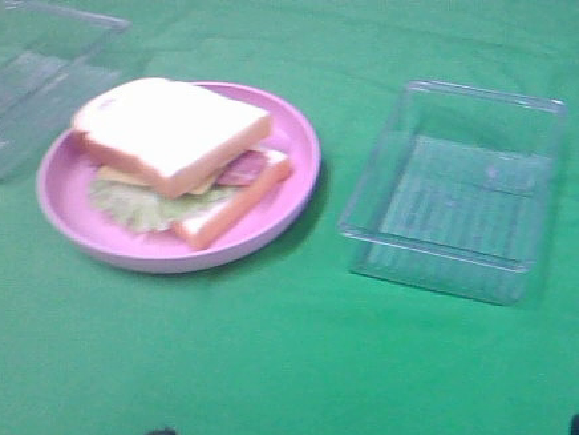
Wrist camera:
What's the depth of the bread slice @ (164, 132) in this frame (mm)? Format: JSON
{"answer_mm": 492}
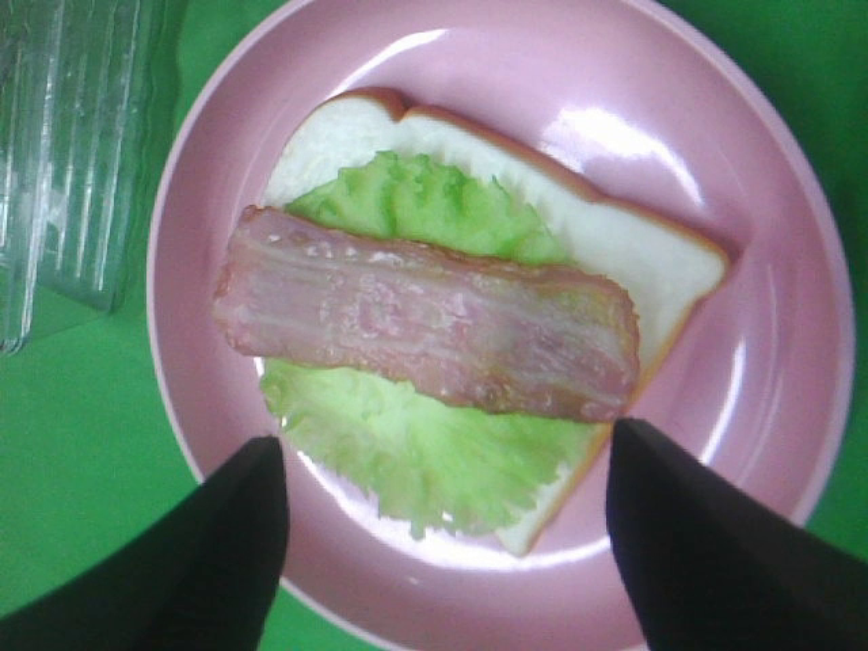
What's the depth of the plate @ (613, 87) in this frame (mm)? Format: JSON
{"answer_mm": 185}
